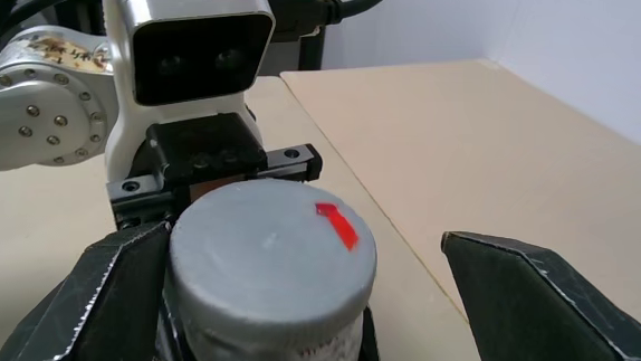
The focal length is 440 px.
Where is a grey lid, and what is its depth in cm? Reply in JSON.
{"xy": [267, 276], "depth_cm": 9.1}
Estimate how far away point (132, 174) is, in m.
0.163
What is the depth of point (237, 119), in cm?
15.8
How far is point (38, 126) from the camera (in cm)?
20.0
